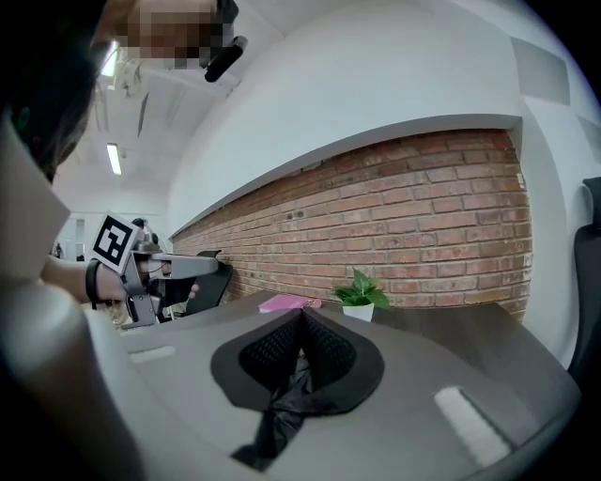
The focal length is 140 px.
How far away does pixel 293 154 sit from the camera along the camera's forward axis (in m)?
0.564

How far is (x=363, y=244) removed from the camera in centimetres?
54.3

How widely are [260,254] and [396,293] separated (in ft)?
2.550

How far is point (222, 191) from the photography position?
946 mm

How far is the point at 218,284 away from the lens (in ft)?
3.156

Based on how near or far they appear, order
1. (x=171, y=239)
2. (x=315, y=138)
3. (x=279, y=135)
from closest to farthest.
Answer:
1. (x=315, y=138)
2. (x=279, y=135)
3. (x=171, y=239)

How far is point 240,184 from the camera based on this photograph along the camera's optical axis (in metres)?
0.796

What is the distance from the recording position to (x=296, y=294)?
0.736m

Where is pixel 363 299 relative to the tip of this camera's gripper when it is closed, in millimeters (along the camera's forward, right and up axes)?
(269, 188, -129)

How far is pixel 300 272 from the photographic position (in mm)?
719

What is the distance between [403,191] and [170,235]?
4.055 metres

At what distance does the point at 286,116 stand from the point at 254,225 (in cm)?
68.3

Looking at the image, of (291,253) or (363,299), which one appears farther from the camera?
(291,253)

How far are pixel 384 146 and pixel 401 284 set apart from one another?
557 millimetres

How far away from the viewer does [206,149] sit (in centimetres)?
124.0

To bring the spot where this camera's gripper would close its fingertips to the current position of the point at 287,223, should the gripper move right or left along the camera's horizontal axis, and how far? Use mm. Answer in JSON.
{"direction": "left", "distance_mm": 72}

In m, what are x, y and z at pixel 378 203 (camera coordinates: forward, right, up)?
(0.506, 0.301, 0.133)

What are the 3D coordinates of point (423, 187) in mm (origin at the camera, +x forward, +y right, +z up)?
(405, 445, 182)

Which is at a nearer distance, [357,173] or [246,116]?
[357,173]

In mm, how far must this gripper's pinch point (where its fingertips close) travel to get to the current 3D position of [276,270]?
736

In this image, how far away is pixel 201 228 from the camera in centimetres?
157.1

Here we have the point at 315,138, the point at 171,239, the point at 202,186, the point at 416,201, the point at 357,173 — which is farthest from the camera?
the point at 171,239

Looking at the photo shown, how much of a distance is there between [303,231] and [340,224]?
0.634ft

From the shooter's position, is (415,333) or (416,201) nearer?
(415,333)

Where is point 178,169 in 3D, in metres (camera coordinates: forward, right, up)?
(2.335, -2.716, 1.493)

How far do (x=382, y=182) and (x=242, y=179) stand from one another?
0.751 m

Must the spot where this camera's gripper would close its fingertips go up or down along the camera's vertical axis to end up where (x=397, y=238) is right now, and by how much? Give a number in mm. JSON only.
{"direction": "up", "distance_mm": 50}
